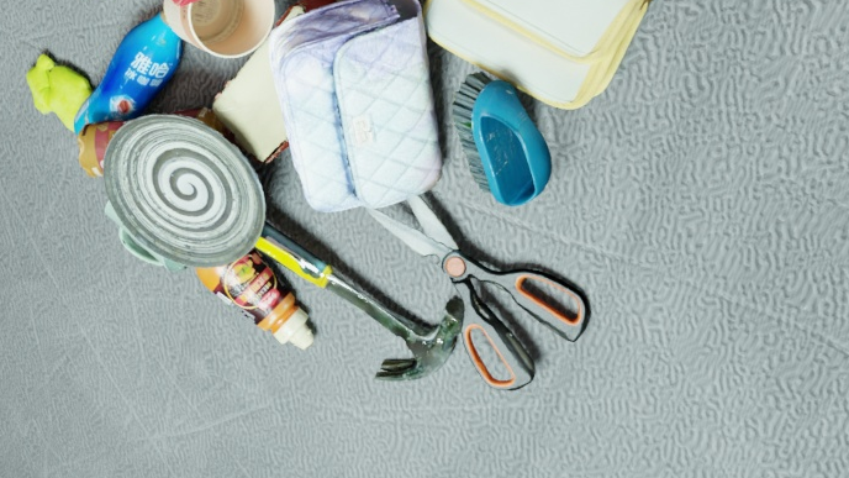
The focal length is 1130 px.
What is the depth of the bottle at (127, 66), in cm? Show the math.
Edges: (161, 14), (73, 132)
True size across the line of sight ≈ 15.5 cm
Apparent size = √((161 - 73)² + (132 - 14)²) = 147 px
Distance from the camera = focal length · true size / apparent size = 1130 · 15.5 / 147 = 119.1 cm
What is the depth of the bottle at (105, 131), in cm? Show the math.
Edges: (78, 155), (218, 117)
True size across the line of sight ≈ 15.1 cm
Apparent size = √((218 - 78)² + (155 - 117)²) = 145 px
Distance from the camera = focal length · true size / apparent size = 1130 · 15.1 / 145 = 117.7 cm
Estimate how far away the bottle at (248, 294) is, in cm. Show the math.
Edges: (203, 268), (309, 347)
True size across the line of sight ≈ 14.0 cm
Apparent size = √((309 - 203)² + (347 - 268)²) = 132 px
Distance from the camera = focal length · true size / apparent size = 1130 · 14.0 / 132 = 119.8 cm
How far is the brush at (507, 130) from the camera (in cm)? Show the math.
Edges: (468, 75), (530, 200)
True size across the line of sight ≈ 11.7 cm
Apparent size = √((530 - 468)² + (200 - 75)²) = 140 px
Distance from the camera = focal length · true size / apparent size = 1130 · 11.7 / 140 = 94.4 cm
